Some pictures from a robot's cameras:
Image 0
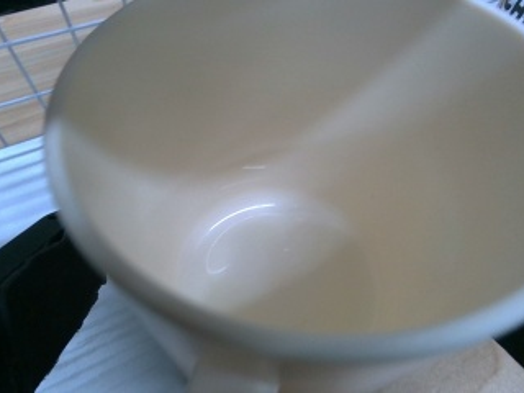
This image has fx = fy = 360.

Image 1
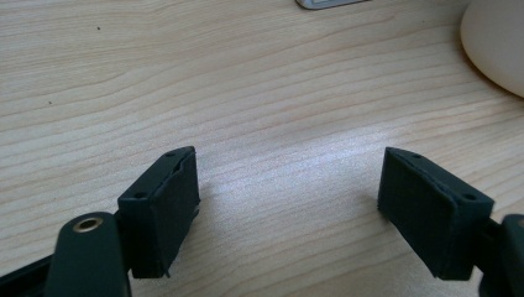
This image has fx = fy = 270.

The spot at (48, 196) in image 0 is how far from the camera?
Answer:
about 15.0 cm
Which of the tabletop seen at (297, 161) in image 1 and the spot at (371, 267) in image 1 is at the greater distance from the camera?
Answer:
the tabletop seen at (297, 161) in image 1
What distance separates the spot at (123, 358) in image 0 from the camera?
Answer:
about 11.6 cm
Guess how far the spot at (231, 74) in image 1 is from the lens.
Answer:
about 13.8 cm
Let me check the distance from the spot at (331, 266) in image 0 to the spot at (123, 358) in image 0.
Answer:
about 7.6 cm
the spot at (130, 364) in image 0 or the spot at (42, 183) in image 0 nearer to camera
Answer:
the spot at (130, 364) in image 0
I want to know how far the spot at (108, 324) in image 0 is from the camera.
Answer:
about 12.2 cm
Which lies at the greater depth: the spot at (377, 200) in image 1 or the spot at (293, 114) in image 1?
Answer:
the spot at (293, 114) in image 1
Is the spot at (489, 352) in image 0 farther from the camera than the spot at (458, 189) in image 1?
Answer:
yes
